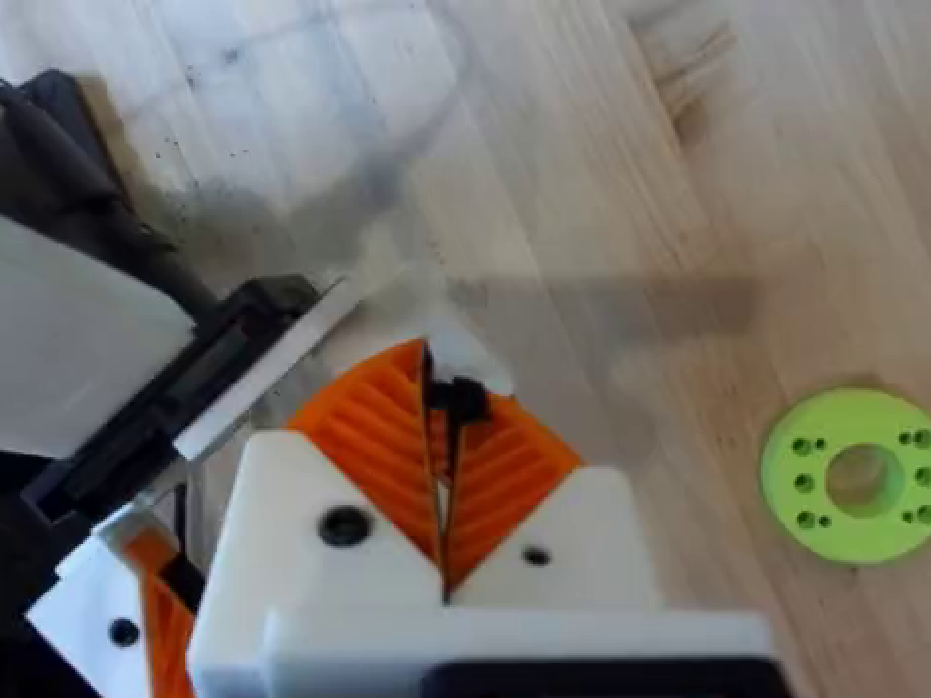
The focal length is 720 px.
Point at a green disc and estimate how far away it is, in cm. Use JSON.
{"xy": [870, 529], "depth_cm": 36.2}
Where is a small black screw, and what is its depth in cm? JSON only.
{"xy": [127, 631], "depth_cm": 23.9}
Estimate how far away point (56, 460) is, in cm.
21.3
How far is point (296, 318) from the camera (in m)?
0.211
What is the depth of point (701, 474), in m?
0.389
